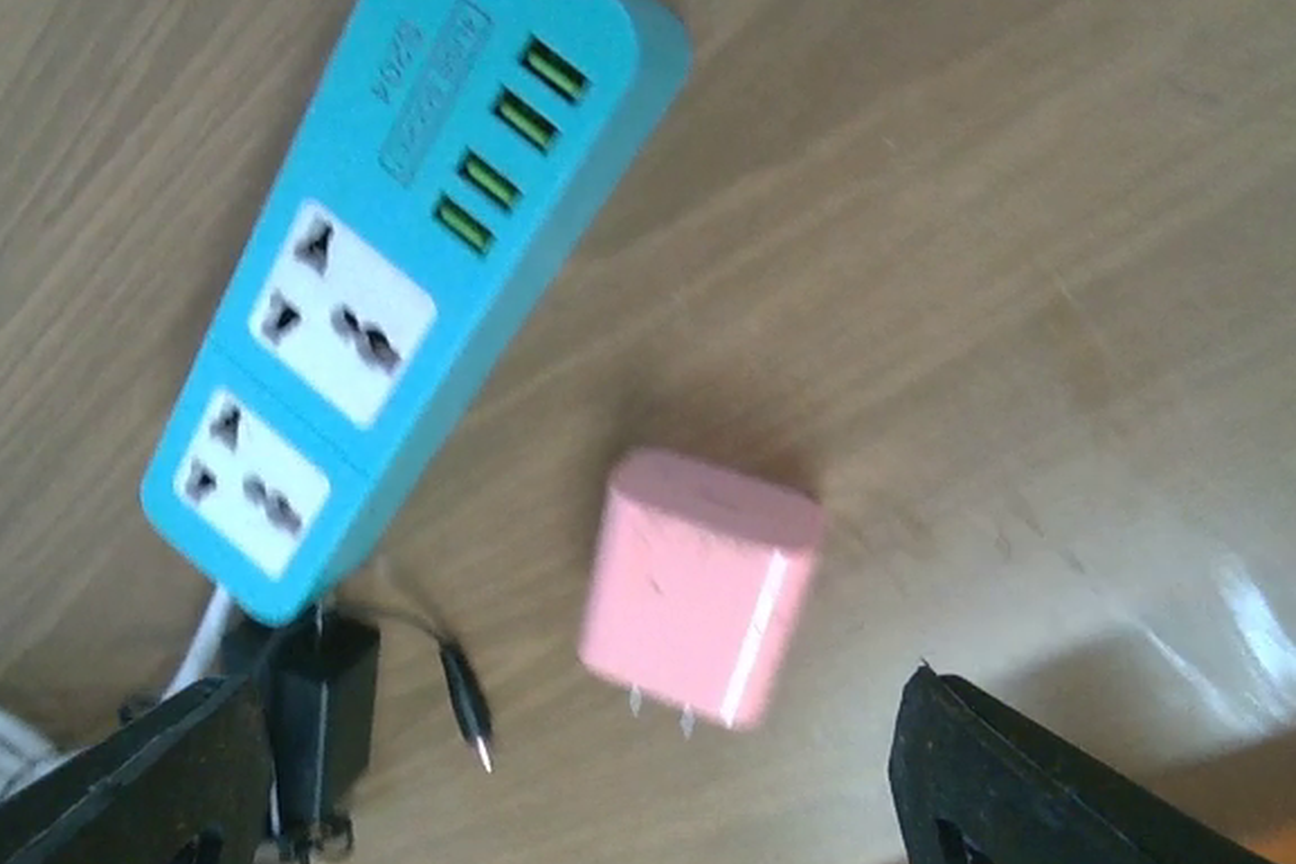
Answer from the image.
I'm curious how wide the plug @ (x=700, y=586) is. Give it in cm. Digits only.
4.0
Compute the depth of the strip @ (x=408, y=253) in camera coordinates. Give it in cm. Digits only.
16.2
